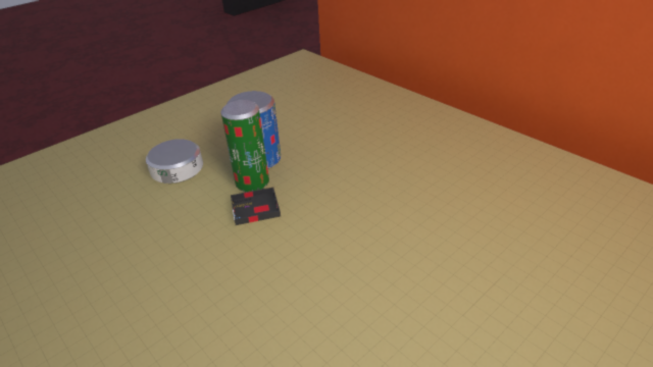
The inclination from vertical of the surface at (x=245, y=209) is 90°.
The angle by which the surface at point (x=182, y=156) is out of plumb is 89°.
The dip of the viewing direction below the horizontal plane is 37°.
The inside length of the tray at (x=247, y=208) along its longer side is 6 cm.
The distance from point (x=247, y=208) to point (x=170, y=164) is 15 cm.
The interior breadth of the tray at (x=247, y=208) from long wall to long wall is 5 cm.
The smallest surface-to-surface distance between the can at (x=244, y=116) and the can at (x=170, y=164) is 7 cm.
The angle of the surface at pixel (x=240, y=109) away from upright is 89°.
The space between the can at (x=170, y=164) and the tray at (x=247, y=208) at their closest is 9 cm.
